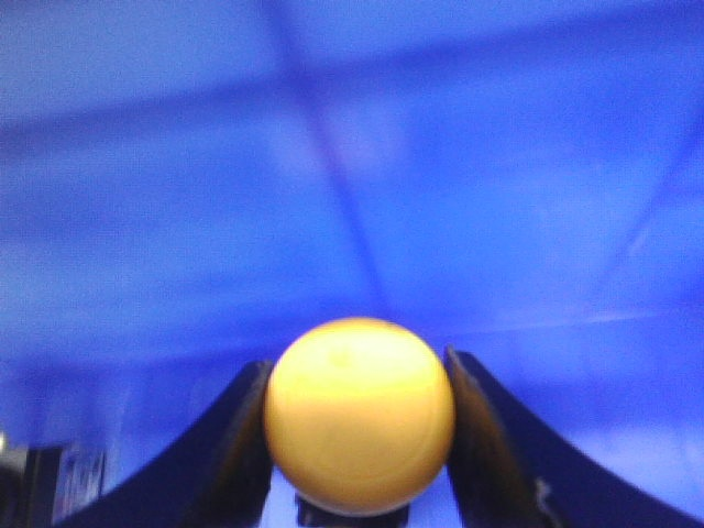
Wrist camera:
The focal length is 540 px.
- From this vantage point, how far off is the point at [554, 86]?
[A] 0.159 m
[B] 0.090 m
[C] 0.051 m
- [B] 0.090 m
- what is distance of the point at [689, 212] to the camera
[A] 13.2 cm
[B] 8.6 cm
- [A] 13.2 cm
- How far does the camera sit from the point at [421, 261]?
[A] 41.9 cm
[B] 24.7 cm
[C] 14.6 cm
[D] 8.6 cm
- [C] 14.6 cm
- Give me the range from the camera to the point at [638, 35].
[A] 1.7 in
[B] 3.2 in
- [B] 3.2 in
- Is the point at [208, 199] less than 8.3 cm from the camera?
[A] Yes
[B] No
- [B] No
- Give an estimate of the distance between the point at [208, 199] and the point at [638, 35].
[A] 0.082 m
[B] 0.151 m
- [A] 0.082 m
